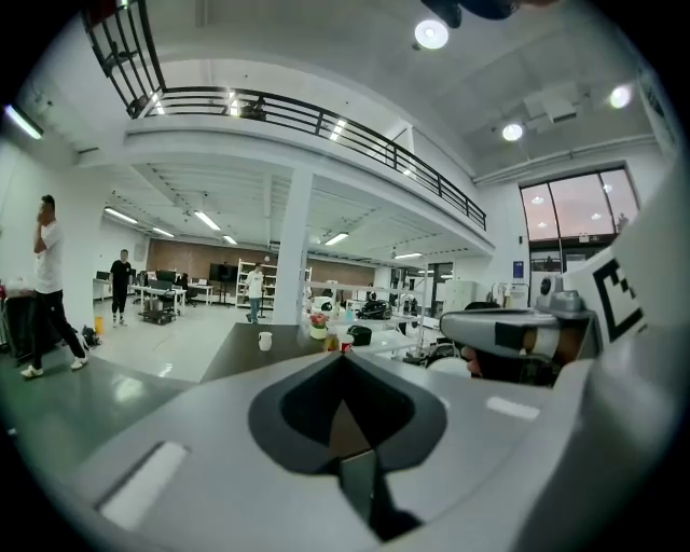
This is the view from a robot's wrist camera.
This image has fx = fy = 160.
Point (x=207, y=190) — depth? 2.19 m.
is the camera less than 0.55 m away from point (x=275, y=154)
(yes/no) No.
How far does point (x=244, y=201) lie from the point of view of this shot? 2.69 m.
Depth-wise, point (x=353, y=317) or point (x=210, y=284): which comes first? Point (x=353, y=317).
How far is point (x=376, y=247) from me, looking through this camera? 5.48 m.
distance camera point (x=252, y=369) 0.62 m.
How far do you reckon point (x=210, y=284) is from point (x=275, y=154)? 6.00 m.
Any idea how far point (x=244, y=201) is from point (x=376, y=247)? 4.17 m.
